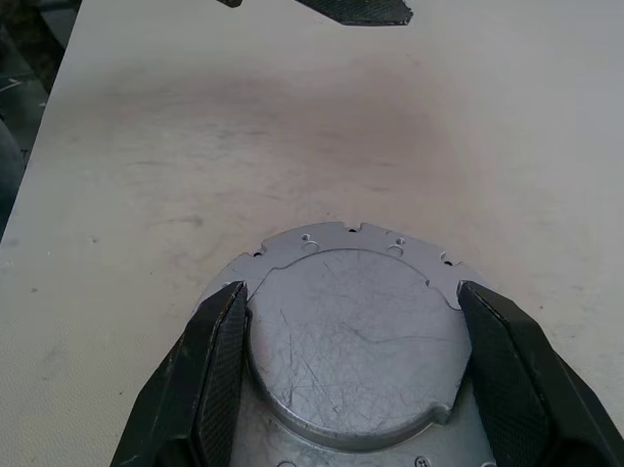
Compute the depth of the motor housing located at <350, 343> in camera coordinates.
A. 62 millimeters B. 95 millimeters C. 41 millimeters

B. 95 millimeters

Compute the depth of the spot at pixel <105, 322> in camera coordinates.
A. 288 millimeters B. 133 millimeters

B. 133 millimeters

Compute the depth of the spot at pixel <422, 315> in camera coordinates.
A. 101 millimeters B. 69 millimeters C. 148 millimeters D. 217 millimeters

A. 101 millimeters

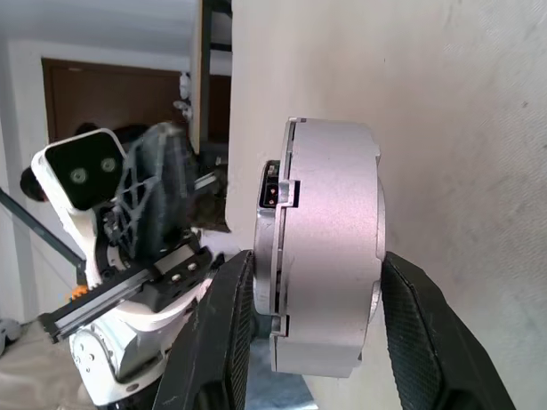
Compute the depth of the spot at pixel <522, 293> in camera coordinates.
A. 34 millimeters B. 63 millimeters C. 114 millimeters D. 209 millimeters

C. 114 millimeters

Compute the depth of the spot at pixel <389, 62> in camera coordinates.
A. 180 millimeters B. 257 millimeters C. 522 millimeters D. 366 millimeters

A. 180 millimeters

Compute the depth of the housing located at <329, 245> in camera coordinates.
A. 870 millimeters B. 401 millimeters C. 85 millimeters D. 185 millimeters

C. 85 millimeters

